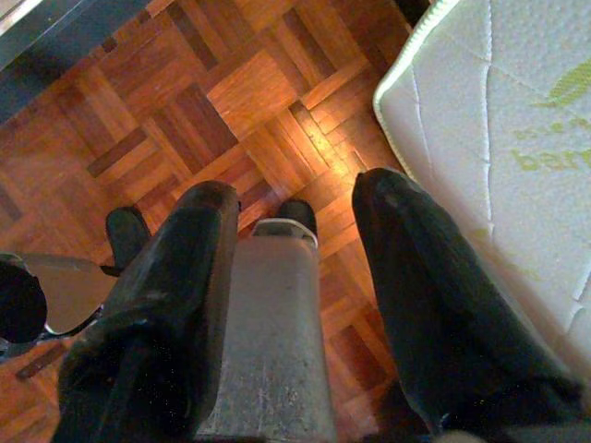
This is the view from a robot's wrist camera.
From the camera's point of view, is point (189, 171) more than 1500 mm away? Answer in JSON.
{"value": false}
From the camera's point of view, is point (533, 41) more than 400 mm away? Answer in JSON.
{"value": false}
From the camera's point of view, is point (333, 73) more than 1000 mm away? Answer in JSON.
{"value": false}
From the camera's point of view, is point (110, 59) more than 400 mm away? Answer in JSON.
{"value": true}
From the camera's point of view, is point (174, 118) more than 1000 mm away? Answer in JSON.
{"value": false}
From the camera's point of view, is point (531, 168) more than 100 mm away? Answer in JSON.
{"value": true}
